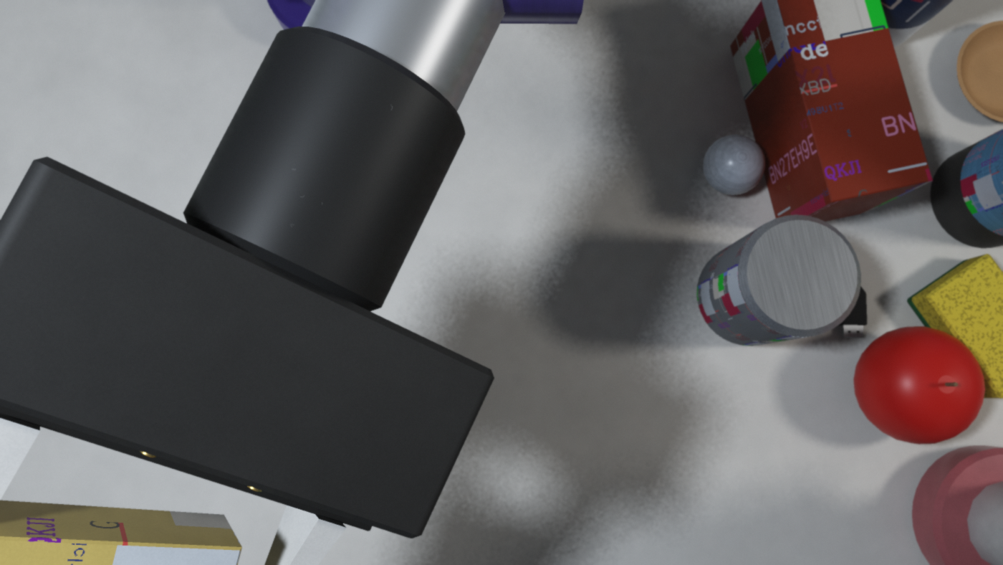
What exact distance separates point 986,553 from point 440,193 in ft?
1.439

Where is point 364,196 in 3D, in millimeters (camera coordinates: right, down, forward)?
(-41, -26, 246)

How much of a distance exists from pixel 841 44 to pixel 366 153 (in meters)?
0.393

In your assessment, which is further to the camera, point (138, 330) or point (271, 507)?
point (271, 507)

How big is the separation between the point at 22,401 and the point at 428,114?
0.453 ft

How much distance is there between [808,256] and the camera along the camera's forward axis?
1.599ft

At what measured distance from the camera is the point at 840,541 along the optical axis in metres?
0.573

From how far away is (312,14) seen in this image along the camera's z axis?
266mm

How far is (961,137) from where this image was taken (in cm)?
61.2

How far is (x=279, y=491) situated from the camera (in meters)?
0.251

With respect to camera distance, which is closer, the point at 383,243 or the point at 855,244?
the point at 383,243

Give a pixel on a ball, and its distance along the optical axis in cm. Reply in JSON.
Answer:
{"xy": [733, 164], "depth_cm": 56.5}

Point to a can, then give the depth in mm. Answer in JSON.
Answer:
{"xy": [780, 282], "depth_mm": 485}

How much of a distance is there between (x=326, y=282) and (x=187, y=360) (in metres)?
0.045

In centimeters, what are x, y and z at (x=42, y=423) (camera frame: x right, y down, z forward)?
(-13.0, 4.0, 23.1)

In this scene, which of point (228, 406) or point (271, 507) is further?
point (271, 507)

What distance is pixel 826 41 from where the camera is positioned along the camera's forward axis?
0.520 m

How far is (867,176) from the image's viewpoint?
50.9 centimetres

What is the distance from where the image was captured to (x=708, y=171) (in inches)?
22.84
